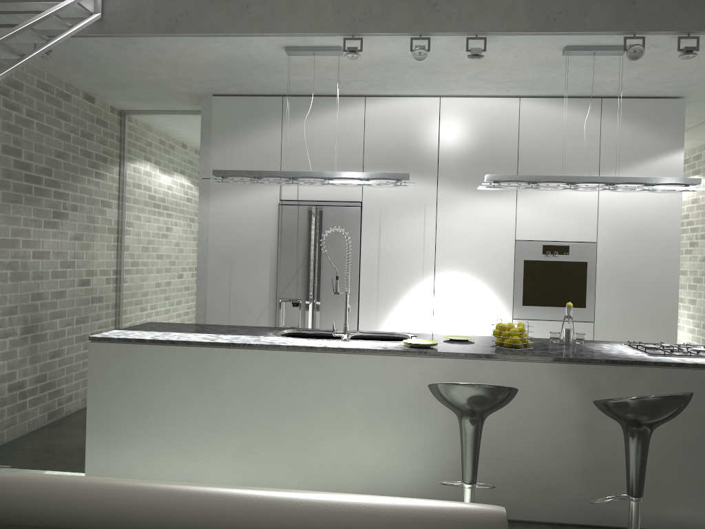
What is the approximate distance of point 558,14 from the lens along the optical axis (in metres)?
3.91

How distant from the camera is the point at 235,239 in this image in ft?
18.5

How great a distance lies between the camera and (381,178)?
13.8 ft

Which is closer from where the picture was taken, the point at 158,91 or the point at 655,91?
the point at 655,91

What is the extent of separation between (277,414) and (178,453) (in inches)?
26.3

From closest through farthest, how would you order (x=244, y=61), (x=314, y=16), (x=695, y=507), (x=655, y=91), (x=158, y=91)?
(x=695, y=507), (x=314, y=16), (x=244, y=61), (x=655, y=91), (x=158, y=91)

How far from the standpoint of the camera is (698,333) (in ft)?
23.7

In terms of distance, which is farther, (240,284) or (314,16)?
(240,284)

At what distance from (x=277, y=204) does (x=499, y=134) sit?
2.10 m

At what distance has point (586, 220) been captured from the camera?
5.35 m

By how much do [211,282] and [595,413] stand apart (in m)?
3.53

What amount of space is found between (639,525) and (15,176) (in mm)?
4825

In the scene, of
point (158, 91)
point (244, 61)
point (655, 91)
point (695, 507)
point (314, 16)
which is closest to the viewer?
point (695, 507)

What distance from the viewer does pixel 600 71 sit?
15.4 ft

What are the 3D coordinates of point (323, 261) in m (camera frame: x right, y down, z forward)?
(-0.26, -0.03, 5.53)

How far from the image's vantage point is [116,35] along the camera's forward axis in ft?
13.8

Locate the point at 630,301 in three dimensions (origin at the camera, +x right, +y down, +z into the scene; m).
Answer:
(2.42, 0.32, 5.32)

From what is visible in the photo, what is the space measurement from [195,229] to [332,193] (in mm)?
1672

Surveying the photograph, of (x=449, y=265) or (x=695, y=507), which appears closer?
(x=695, y=507)

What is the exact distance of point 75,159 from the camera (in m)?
5.58

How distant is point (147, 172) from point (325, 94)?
2.15 metres

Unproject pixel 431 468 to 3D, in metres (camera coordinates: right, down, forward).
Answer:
(0.47, 1.20, 3.60)

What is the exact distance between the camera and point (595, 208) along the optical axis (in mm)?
5343
